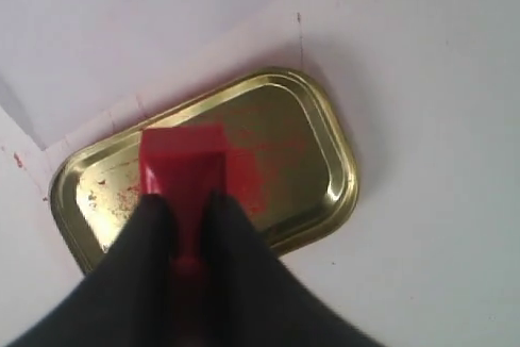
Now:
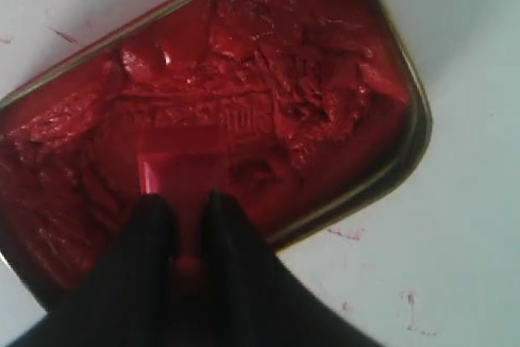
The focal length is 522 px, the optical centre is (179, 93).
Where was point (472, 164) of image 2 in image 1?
out of view
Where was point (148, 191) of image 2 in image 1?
on the gripper
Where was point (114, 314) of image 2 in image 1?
on the gripper
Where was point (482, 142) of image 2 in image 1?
out of view
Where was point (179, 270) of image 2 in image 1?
on the gripper
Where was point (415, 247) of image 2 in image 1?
out of view
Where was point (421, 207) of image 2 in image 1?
out of view
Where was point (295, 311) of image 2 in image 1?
on the gripper
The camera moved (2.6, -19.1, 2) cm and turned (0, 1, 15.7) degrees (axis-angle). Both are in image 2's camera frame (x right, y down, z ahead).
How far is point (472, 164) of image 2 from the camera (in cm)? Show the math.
Same point in image 1: out of view, so can't triangulate
Depth ≈ 19.2 cm
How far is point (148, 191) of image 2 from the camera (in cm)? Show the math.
Same point in image 1: it moves with the camera, so can't triangulate
Depth ≈ 11.6 cm
